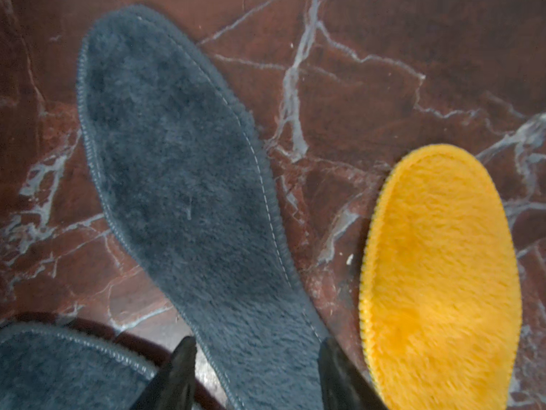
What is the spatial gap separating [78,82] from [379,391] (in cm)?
20.8

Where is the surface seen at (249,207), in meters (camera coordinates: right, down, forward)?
(-0.012, 0.001, 0.120)

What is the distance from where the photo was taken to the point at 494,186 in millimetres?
133

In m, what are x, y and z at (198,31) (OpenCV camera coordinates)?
(-0.037, -0.079, 0.118)

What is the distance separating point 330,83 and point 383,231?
73 millimetres

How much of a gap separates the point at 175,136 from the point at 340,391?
11.2 cm

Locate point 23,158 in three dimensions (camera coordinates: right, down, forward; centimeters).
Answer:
(-12.5, -2.2, 11.4)

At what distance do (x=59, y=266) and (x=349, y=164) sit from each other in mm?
157

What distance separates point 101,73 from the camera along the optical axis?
0.357ft

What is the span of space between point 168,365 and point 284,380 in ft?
0.245

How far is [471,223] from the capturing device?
126mm

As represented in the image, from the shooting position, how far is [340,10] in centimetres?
12.3

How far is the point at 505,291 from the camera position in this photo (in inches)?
5.03

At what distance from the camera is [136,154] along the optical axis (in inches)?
4.47

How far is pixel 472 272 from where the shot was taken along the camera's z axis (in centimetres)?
12.7

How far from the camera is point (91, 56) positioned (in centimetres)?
10.8

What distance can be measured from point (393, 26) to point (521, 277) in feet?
0.451

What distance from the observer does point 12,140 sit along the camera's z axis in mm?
113
